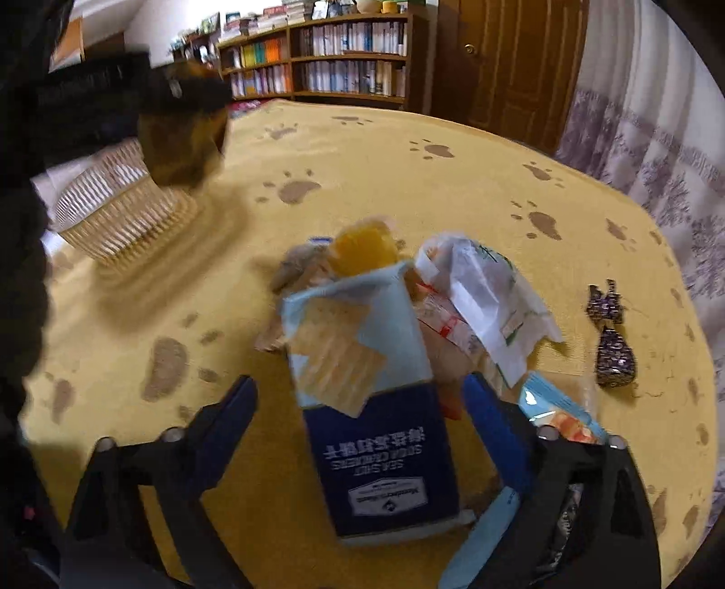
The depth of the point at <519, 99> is 1038 mm.
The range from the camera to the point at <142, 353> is 148 mm.
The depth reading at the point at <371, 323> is 108 mm.
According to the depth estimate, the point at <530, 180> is 288 mm from the camera.
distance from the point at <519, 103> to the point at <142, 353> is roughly 1753 mm
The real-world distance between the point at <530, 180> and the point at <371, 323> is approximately 324 mm.
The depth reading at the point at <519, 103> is 1055 mm.
